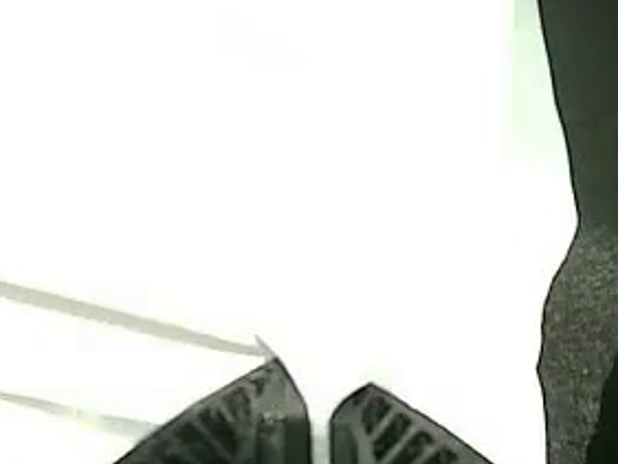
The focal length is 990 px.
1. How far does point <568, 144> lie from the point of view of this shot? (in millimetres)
About 208 mm.
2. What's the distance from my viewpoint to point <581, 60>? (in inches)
About 8.1 in.
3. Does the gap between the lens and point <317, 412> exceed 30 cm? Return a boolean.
False
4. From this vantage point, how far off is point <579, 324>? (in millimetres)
About 210 mm.
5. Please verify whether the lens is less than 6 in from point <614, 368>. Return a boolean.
False
